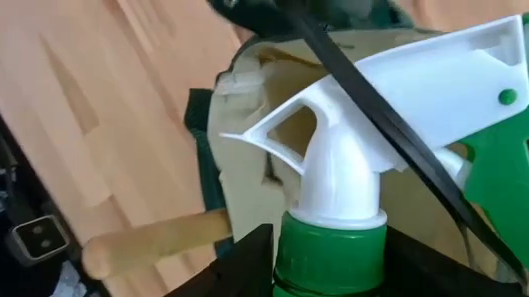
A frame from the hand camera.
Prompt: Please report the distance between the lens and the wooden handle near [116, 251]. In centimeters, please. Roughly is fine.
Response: 12 cm

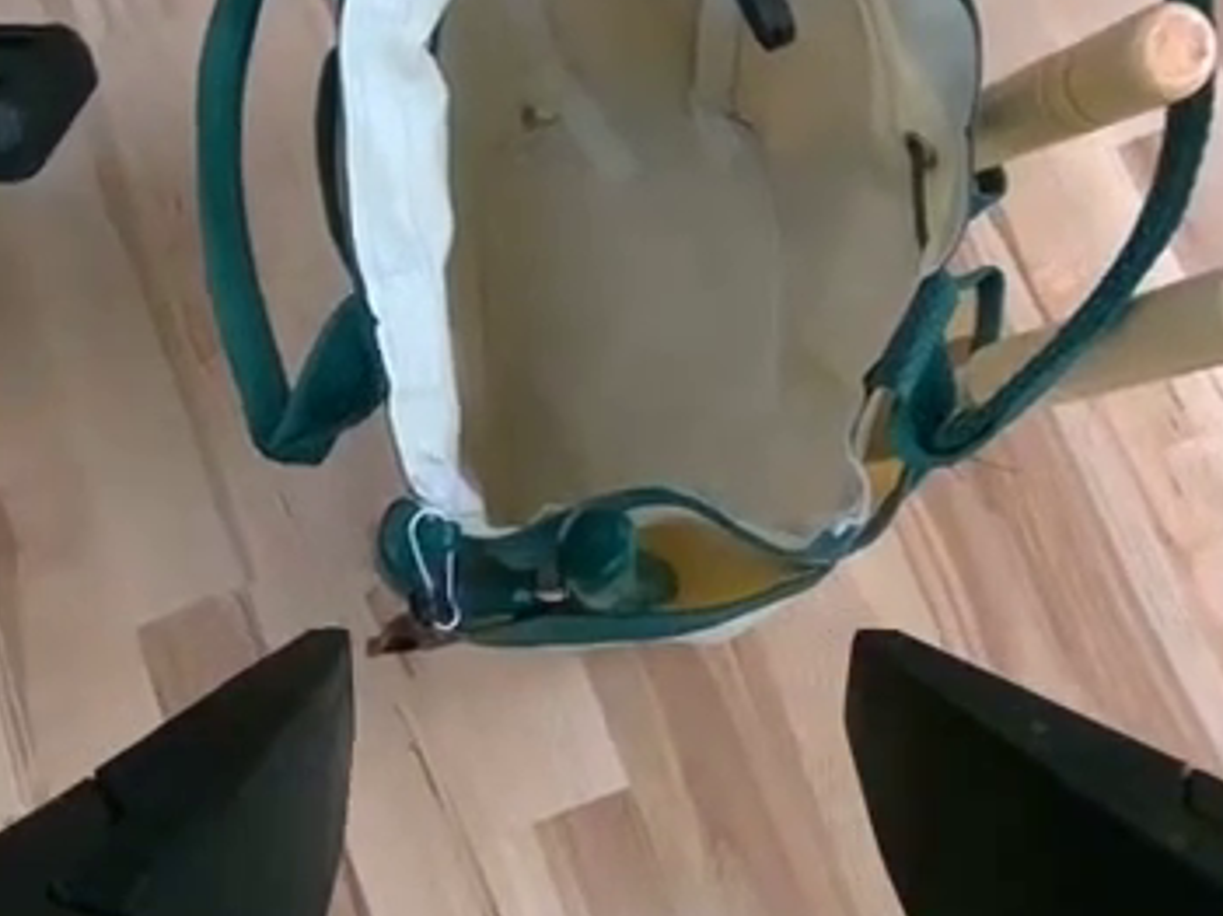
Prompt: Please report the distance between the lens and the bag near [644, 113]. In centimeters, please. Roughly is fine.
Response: 38 cm

